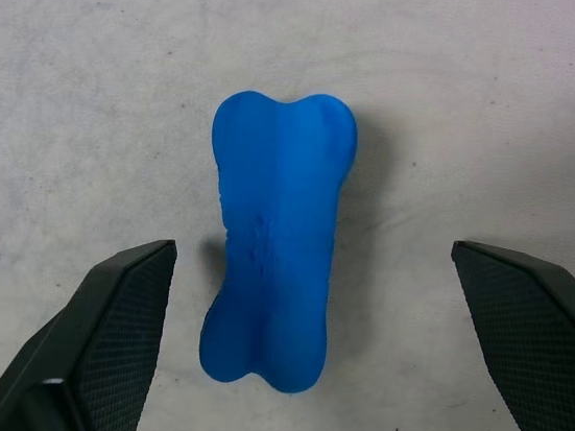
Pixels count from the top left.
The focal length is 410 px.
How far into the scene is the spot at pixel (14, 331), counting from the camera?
About 121 millimeters from the camera.
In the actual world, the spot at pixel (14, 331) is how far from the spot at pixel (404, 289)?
Looks like 116 millimeters.
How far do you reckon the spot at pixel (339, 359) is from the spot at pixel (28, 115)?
About 113 millimeters.
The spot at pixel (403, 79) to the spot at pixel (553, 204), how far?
Somewhere around 52 millimeters.
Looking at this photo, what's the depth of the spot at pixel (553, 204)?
Looks like 112 millimeters.
